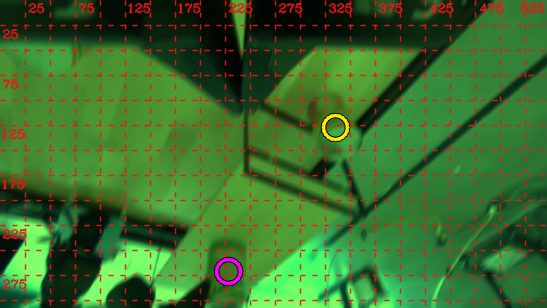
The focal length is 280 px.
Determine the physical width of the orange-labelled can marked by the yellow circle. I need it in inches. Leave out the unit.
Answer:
2.4
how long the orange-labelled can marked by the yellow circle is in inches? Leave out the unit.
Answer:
4.5
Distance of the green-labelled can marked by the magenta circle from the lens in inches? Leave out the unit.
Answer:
17.2
